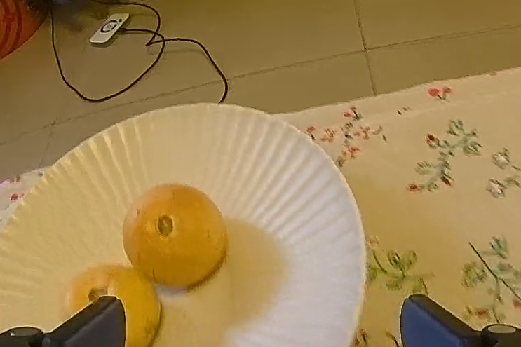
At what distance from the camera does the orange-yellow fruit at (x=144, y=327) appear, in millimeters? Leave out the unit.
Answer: 235
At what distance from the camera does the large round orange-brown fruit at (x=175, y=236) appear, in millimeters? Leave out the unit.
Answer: 240
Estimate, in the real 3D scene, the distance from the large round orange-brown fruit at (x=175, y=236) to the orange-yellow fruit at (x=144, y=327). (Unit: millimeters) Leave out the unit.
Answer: 46
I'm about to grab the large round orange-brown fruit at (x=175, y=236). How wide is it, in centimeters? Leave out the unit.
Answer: 5.1
